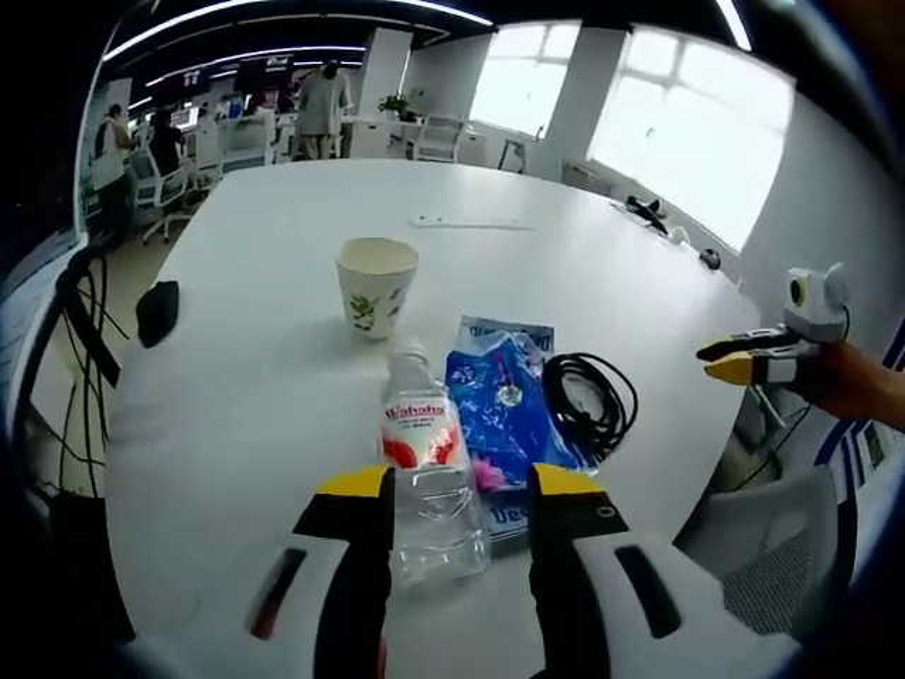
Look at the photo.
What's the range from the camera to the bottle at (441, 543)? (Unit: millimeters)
Roughly 139 millimeters.
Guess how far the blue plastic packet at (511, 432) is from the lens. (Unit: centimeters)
That's 21.6 centimeters.
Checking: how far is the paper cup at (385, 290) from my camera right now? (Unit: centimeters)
23.7 centimeters, roughly.
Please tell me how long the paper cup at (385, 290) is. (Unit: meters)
Around 0.092 meters, longest side.
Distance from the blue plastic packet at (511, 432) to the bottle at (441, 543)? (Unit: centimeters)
Best guess: 10.1 centimeters.
